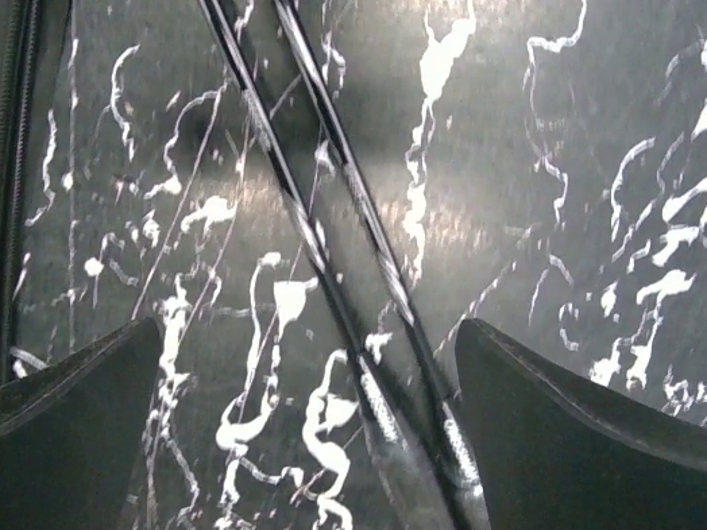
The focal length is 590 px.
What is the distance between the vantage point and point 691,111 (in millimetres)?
219

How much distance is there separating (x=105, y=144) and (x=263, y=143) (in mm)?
58

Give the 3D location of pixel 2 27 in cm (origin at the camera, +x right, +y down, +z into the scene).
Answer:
(-11.9, -8.0, 18.6)

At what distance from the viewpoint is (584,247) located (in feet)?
0.790

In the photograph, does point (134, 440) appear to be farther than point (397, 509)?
No

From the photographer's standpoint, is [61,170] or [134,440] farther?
[61,170]

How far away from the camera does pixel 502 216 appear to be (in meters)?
0.232

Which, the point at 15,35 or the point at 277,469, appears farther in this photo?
the point at 277,469

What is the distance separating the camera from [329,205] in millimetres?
224

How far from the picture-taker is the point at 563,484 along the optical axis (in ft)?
0.295

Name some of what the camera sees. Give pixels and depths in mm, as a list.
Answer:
- crossed shafts (313, 236): 229 mm

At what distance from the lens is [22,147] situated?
204 millimetres

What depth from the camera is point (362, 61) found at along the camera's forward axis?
20.2cm

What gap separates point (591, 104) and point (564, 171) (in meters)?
0.026

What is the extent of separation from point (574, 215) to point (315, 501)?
0.599ft

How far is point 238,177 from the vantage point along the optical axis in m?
0.216

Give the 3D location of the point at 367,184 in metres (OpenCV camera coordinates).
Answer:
(0.005, -0.031, 0.222)
